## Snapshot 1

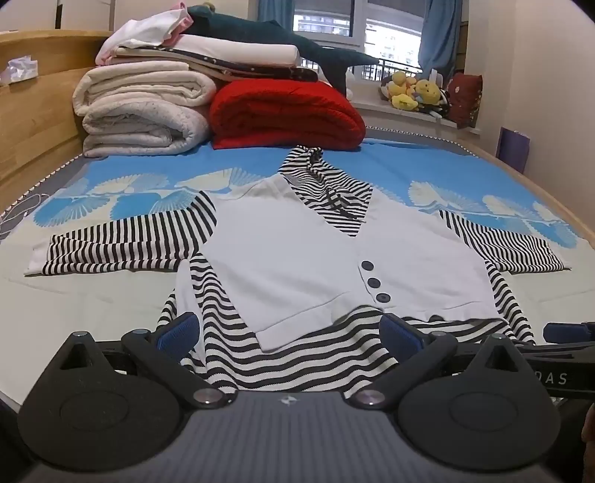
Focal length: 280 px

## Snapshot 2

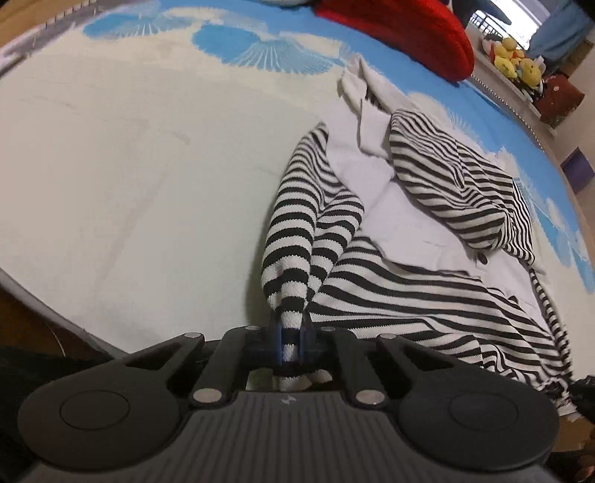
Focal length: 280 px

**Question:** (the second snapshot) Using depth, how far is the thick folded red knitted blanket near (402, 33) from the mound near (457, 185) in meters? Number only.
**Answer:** 0.706

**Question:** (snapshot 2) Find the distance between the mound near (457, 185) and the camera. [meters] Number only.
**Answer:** 0.337

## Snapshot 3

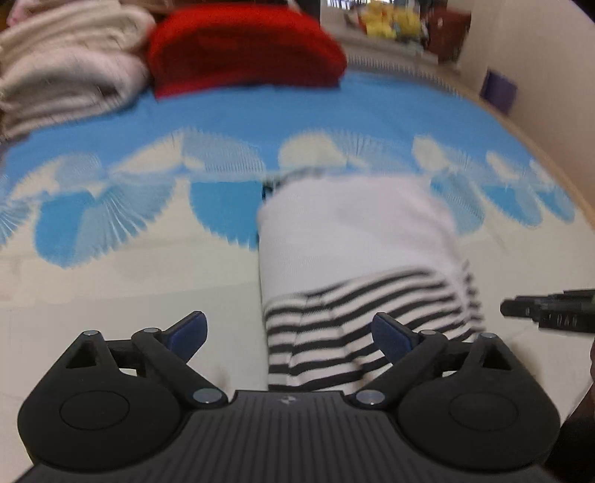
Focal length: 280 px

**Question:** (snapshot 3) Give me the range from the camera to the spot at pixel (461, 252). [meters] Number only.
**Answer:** 0.391

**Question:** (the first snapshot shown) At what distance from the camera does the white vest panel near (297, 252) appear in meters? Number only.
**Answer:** 0.464

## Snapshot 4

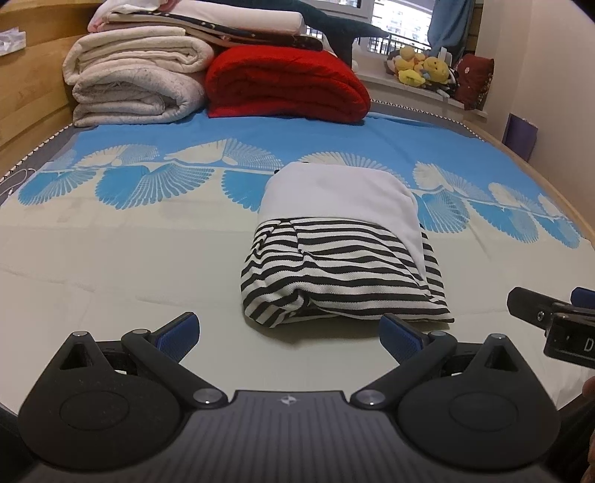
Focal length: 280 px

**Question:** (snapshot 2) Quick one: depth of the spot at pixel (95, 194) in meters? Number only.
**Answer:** 0.204

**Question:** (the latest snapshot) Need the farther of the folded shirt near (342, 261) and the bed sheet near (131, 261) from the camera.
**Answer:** bed sheet

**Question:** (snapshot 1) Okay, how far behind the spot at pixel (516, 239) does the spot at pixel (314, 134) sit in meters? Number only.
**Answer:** 0.442

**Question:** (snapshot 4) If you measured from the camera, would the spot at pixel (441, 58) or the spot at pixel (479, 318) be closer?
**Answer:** spot at pixel (479, 318)

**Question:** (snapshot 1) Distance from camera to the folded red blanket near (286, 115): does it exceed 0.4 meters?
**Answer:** yes

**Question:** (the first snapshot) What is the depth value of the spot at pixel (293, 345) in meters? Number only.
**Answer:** 0.306

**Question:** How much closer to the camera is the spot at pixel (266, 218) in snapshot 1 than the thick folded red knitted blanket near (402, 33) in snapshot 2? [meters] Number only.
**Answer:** 0.120

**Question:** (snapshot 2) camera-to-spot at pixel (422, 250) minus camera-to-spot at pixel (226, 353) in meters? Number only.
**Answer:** 0.204

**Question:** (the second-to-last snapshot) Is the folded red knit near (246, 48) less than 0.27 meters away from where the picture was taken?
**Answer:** no

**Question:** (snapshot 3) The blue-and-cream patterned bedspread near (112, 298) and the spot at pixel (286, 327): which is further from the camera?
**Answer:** blue-and-cream patterned bedspread near (112, 298)

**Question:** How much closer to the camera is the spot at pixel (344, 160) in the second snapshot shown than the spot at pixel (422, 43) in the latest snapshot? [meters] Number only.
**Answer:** 1.385

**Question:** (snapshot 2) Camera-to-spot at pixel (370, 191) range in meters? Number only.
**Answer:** 0.304

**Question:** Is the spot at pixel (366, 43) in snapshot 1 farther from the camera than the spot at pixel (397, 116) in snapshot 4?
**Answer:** yes

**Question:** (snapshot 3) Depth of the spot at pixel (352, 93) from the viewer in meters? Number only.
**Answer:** 0.804

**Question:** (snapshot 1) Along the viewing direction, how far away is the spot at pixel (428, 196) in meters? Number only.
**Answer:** 0.735

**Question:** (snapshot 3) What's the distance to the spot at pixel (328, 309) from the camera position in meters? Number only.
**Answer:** 0.214

